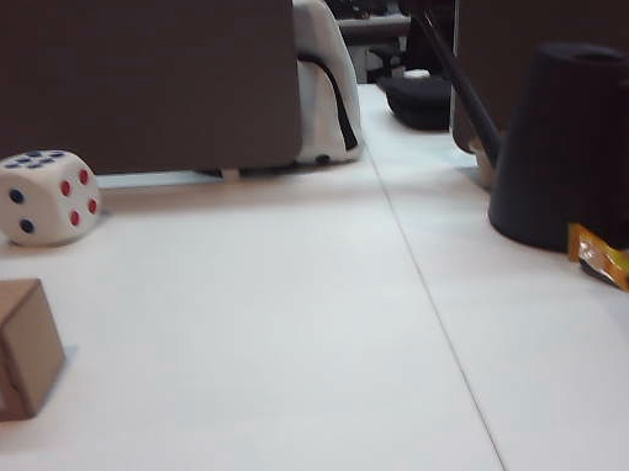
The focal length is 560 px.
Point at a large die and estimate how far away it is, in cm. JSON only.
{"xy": [43, 194], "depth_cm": 56.0}
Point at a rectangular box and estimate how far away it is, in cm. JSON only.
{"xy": [0, 347], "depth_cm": 32.9}
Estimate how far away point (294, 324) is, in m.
0.436
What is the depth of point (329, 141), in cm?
77.9
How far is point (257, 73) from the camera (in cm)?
68.6
